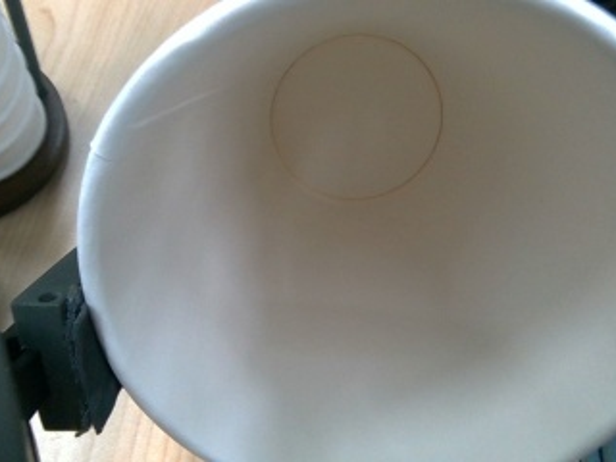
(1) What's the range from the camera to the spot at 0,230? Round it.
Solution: About 19 centimeters.
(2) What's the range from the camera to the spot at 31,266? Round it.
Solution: About 19 centimeters.
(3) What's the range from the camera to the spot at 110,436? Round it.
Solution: About 17 centimeters.
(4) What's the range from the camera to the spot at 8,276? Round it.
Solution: About 18 centimeters.
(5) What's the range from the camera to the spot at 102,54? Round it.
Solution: About 25 centimeters.
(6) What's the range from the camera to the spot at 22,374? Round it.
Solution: About 5 centimeters.
